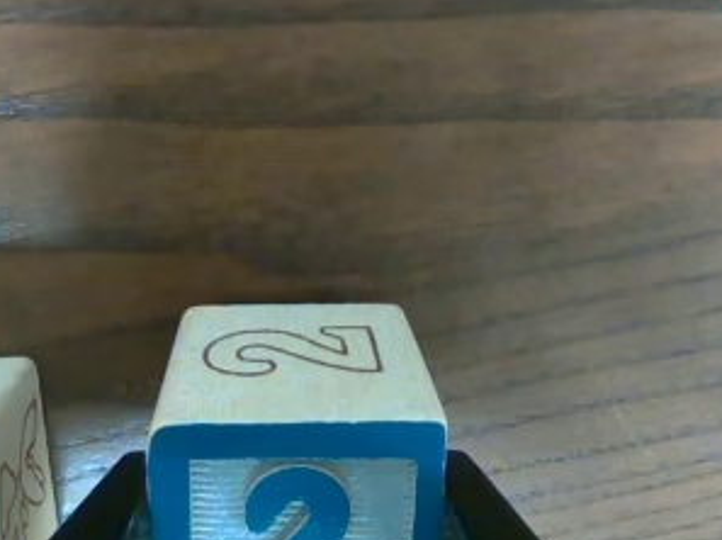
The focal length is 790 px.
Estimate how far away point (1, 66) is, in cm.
10.3
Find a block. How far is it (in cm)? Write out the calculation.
Pixel: (300, 441)
Edge pixels: (149, 477), (443, 477)
Size in the image = 443 − 149 = 294 px
Physical size ≈ 2.9 cm
Distance = focal length × physical size / size in the image = 790 × 2.9 / 294 = 7.8 cm
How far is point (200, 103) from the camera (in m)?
0.106
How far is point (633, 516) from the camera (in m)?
0.119
